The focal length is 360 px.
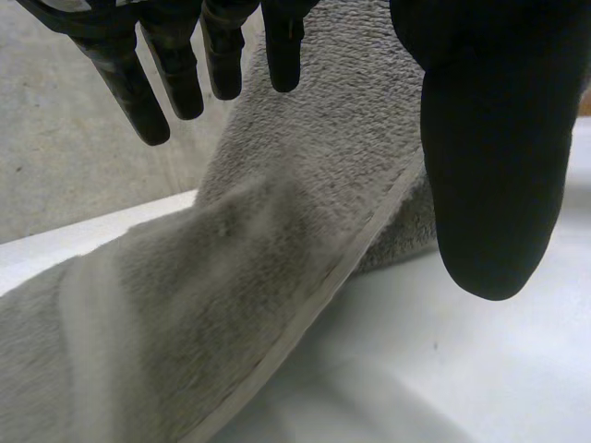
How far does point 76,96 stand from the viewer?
54.2 centimetres

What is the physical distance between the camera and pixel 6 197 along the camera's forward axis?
1.735 feet

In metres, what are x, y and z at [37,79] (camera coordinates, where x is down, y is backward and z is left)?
(-0.209, -0.516, 0.372)

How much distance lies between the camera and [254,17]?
0.638 meters

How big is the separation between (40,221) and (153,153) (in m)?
0.200

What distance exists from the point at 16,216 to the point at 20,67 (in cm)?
21.4

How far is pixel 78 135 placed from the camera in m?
0.554

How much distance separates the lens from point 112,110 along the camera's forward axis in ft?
1.865

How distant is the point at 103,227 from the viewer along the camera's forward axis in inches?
20.59

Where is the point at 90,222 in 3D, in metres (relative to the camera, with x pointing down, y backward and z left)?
(-0.003, -0.560, 0.321)

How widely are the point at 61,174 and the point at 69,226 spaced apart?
8.1 centimetres

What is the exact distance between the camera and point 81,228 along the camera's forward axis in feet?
1.770

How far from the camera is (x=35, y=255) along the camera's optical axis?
0.452 metres

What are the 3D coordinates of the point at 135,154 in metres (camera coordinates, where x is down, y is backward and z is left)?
(-0.116, -0.598, 0.267)

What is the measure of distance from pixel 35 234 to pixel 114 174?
148mm

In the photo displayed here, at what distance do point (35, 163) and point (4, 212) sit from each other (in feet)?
0.279

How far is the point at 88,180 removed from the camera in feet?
1.883

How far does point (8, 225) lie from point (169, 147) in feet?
0.870
